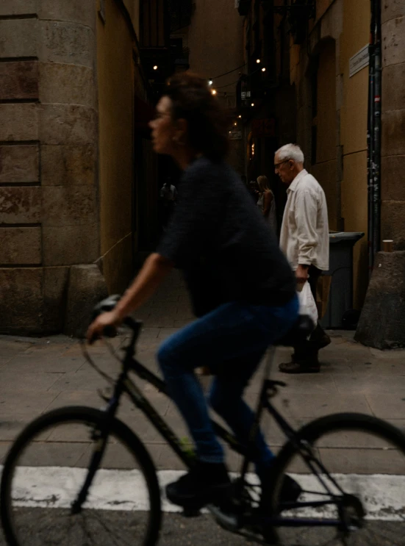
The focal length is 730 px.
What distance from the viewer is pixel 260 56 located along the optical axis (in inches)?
839

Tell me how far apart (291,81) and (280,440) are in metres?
12.4

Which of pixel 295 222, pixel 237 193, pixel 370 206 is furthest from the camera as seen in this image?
pixel 370 206

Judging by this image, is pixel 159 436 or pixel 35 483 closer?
pixel 35 483

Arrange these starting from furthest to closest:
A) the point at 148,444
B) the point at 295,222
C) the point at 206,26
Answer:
the point at 206,26 > the point at 295,222 > the point at 148,444

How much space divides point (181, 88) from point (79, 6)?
535cm

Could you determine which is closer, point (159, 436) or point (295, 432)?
point (295, 432)

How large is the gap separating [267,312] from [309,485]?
667 mm

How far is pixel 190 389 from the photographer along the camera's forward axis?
8.85ft

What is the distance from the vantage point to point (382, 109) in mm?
7227

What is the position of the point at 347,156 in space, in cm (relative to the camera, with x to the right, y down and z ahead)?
(187, -150, 948)

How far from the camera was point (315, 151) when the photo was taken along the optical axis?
12461 mm

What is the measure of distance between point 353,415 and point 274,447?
55.6 inches

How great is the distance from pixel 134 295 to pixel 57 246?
515 cm

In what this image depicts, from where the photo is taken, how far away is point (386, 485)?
3.18m

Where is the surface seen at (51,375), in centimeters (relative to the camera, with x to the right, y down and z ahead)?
(-126, 86, 611)

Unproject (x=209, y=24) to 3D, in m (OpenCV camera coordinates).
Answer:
(0.36, -12.00, 35.47)

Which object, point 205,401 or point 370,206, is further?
point 370,206

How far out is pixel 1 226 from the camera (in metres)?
7.55

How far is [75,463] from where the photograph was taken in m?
3.04

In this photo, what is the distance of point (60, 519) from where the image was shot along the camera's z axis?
291 cm

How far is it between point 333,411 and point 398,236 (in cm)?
264

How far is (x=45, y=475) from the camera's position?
2986 mm
